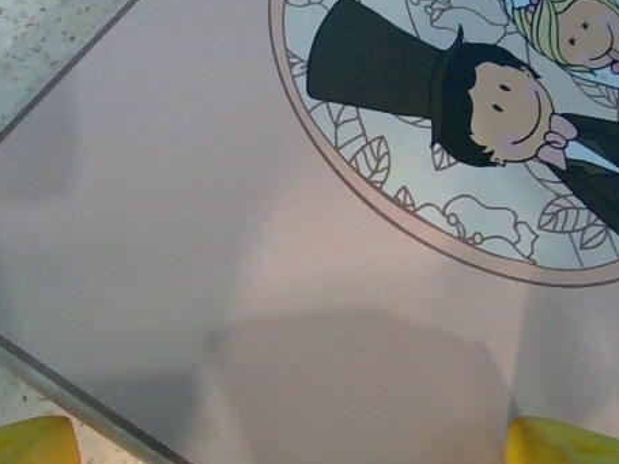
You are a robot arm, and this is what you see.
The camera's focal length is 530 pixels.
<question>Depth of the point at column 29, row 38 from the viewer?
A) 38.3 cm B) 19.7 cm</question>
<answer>B</answer>
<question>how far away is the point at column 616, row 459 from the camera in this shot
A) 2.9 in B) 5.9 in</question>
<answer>A</answer>
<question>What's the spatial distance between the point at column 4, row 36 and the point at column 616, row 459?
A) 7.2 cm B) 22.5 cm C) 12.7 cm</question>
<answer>B</answer>
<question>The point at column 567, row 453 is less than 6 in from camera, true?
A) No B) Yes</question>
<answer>B</answer>
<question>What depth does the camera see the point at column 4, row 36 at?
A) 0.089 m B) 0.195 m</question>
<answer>B</answer>
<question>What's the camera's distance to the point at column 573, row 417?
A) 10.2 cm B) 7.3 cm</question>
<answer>A</answer>
